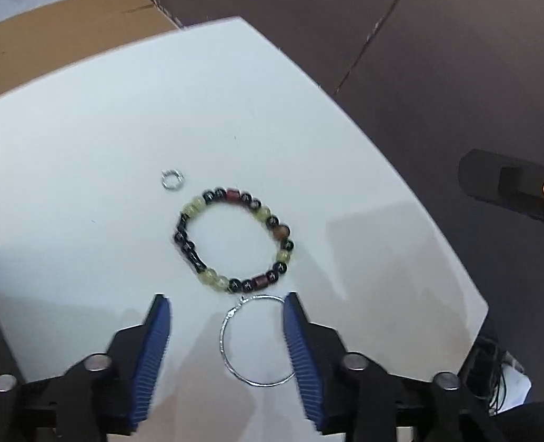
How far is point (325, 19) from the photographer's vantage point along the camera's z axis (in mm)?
577

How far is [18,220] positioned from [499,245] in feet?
2.317

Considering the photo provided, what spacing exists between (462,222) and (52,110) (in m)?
0.671

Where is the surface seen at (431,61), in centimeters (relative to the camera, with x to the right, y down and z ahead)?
(29.3, -27.6, 47.4)

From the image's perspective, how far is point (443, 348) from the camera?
20.6 centimetres

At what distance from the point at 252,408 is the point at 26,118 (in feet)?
0.758

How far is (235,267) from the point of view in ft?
0.589

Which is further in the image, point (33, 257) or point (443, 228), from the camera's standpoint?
point (443, 228)

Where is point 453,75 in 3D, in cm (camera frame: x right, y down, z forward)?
(32.4, -24.6, 45.7)

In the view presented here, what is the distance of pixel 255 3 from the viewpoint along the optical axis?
26.49 inches

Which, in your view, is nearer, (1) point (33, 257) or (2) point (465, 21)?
(1) point (33, 257)

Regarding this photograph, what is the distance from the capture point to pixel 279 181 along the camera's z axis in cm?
21.4

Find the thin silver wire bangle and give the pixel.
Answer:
(257, 340)

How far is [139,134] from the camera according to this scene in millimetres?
192

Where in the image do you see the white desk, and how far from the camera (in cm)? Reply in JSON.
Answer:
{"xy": [98, 136], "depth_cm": 18.0}

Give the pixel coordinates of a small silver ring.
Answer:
(172, 179)

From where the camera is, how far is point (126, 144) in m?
0.185

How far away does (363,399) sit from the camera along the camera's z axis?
2.61 inches

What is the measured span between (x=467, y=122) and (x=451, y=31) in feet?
0.528
